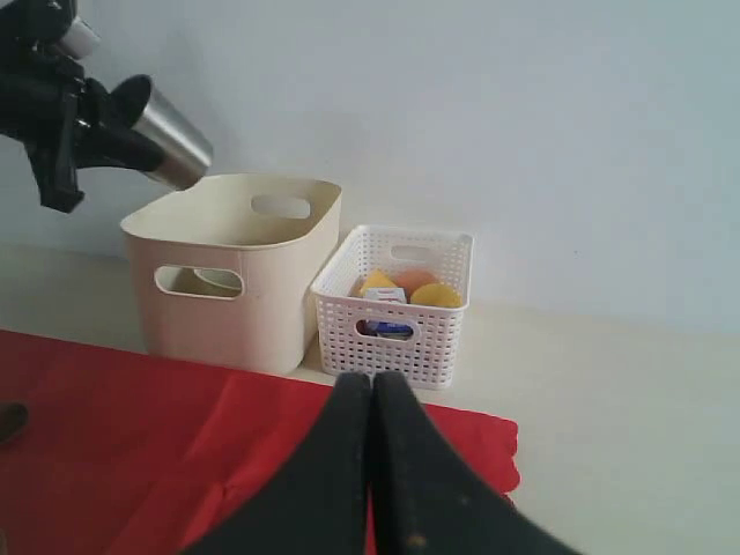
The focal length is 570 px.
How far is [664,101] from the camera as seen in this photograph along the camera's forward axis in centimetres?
58.0

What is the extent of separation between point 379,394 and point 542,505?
0.370 meters

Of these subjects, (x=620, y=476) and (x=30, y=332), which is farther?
(x=30, y=332)

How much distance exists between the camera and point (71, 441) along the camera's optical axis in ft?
1.463

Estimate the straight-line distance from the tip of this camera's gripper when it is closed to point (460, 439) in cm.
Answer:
36.5

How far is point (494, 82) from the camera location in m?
0.611

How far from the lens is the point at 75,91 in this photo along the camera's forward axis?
367 mm

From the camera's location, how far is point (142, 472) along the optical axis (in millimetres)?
420

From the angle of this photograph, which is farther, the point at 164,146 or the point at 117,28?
the point at 117,28

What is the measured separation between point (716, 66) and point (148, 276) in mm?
570

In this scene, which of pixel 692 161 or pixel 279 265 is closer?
pixel 279 265

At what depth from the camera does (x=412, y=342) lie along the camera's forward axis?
0.522m

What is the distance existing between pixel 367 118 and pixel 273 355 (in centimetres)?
29.5

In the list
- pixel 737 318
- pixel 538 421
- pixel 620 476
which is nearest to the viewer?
pixel 620 476

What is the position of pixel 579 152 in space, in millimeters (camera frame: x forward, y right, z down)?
(619, 229, -112)

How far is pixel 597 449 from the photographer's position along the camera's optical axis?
0.473 meters

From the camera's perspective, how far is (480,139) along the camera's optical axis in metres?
0.639

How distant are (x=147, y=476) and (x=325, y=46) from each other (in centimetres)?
46.4

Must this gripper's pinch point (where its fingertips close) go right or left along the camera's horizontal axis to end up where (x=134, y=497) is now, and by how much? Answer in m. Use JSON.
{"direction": "left", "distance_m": 0.163}

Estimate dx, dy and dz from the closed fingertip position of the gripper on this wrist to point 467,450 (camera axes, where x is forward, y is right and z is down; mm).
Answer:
(330, 77, 120)

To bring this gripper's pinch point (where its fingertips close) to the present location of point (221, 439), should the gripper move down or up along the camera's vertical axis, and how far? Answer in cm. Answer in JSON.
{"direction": "down", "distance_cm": 11.3}

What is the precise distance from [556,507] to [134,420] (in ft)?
1.097

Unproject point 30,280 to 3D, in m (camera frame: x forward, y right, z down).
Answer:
(0.739, -0.433, 0.032)

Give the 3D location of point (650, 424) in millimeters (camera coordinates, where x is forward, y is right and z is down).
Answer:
(505, 248, 149)

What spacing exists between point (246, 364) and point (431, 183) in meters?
0.302

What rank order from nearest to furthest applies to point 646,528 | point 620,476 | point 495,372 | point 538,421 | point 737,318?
point 646,528 → point 620,476 → point 538,421 → point 495,372 → point 737,318

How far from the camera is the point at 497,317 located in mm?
678
